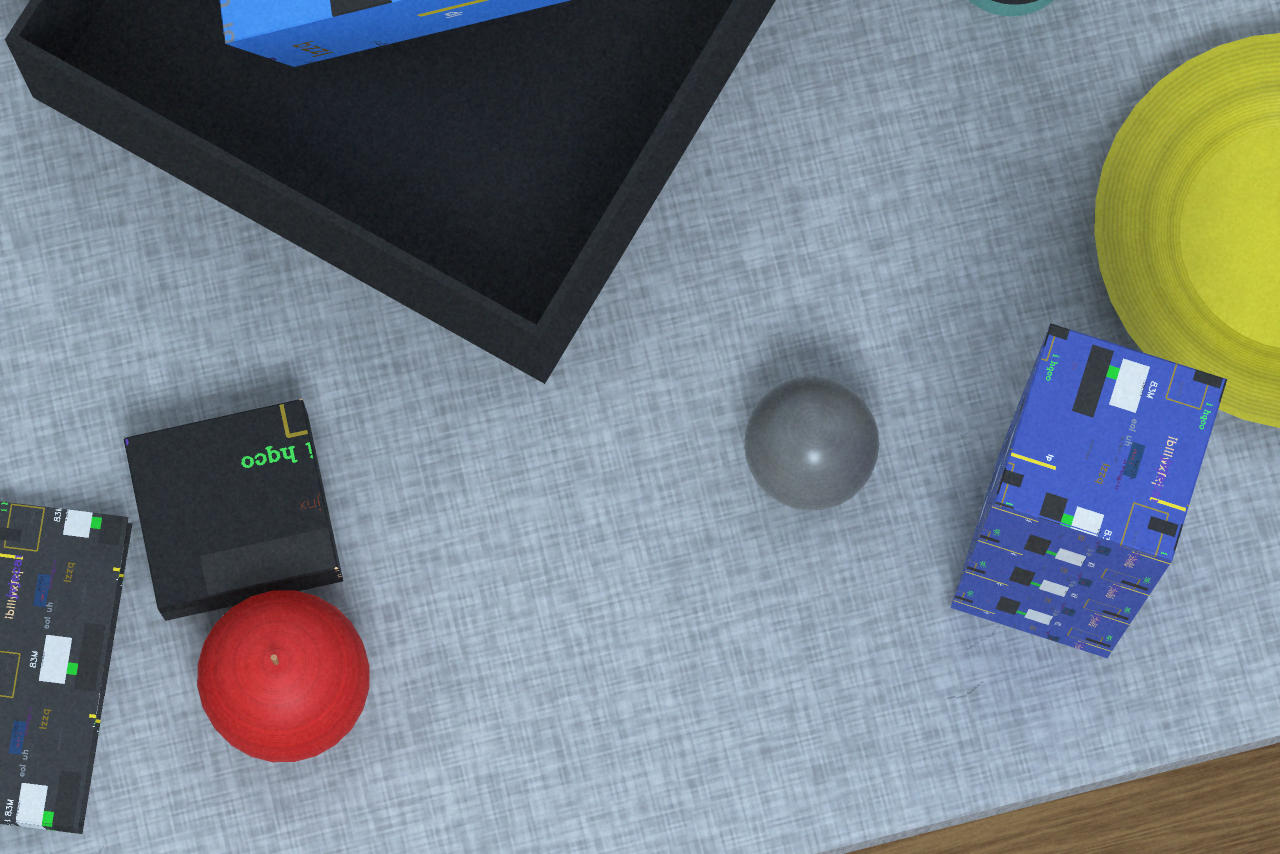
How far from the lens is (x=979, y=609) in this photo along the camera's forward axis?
5.177 ft

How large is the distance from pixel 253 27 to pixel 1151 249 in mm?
396

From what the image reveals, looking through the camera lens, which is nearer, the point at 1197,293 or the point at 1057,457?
the point at 1057,457

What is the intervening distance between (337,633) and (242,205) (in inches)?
8.01

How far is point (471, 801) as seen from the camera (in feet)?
5.166

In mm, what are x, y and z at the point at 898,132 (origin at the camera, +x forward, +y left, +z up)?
(1645, -113, 129)

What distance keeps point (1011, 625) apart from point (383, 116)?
35.2 centimetres

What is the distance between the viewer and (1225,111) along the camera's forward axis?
1.637 m

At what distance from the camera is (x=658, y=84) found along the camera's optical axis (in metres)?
1.647

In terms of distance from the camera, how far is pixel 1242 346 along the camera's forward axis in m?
1.615

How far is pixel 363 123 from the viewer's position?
64.68 inches

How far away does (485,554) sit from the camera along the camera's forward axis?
5.249 ft

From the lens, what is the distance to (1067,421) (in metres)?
1.404

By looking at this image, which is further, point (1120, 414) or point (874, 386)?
point (874, 386)

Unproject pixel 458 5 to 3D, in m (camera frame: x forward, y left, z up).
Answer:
(1.574, 0.076, 0.176)

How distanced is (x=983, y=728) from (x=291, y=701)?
0.958ft
